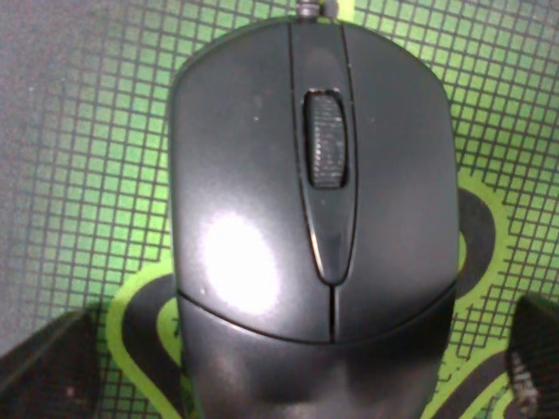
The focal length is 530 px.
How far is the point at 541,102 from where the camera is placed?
125mm

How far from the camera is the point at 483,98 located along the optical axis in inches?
4.80

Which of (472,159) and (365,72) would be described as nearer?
(365,72)

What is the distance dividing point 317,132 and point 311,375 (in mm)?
44

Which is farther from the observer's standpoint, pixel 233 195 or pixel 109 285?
pixel 109 285

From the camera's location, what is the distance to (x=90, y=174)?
11.8 centimetres

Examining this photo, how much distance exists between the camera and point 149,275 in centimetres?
12.4

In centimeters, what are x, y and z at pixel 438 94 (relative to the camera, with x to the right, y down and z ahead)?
(3.0, -2.3, 10.2)

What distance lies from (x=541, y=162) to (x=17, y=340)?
0.129 meters

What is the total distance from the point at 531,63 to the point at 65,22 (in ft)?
0.337

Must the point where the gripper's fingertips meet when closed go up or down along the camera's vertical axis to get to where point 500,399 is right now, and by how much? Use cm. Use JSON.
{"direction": "down", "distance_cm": 1.9}

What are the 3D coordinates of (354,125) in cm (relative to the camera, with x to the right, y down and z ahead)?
(1.3, -1.6, 9.7)

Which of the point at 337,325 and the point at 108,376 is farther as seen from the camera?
the point at 108,376

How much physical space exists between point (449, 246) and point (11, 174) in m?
0.092

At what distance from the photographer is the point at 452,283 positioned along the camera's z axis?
0.102 metres

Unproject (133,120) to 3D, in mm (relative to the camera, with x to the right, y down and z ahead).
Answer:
(-33, -20, 117)

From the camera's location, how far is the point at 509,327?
0.443ft

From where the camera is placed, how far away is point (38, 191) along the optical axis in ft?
0.383

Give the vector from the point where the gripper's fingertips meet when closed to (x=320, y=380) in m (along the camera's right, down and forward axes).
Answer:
(0.003, 0.001, -0.026)

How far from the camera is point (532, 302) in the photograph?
0.385 ft

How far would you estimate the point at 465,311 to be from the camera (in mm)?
133

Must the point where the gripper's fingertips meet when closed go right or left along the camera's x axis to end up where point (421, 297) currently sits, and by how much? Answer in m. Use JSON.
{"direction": "right", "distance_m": 0.022}

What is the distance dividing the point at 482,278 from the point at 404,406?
4.3cm

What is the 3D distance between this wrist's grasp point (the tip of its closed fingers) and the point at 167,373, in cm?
3.4
